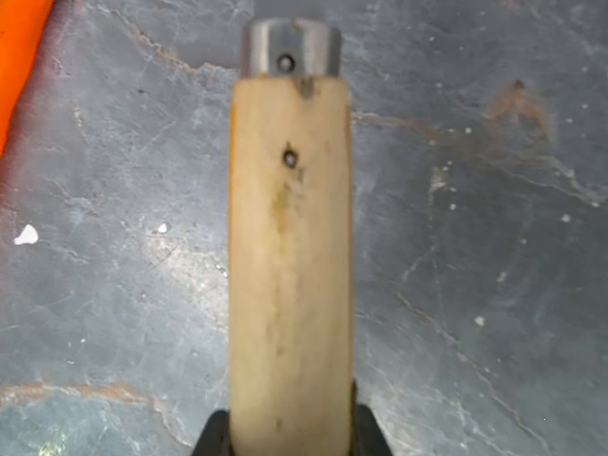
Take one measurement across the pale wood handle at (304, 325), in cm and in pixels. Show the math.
True size ≈ 2.0 cm
Edges: (229, 325), (351, 325)
Size in pixels = 351 − 229 = 122 px
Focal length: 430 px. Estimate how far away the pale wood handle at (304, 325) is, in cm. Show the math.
Distance = focal length × true size ÷ size in pixels = 430 × 2.0 ÷ 122 = 7.0 cm
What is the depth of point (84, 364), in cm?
16.3
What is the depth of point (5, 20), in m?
0.142
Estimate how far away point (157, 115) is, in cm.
14.7
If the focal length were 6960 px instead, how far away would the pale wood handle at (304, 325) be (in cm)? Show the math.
Distance = focal length × true size ÷ size in pixels = 6960 × 2.0 ÷ 122 = 114.1 cm
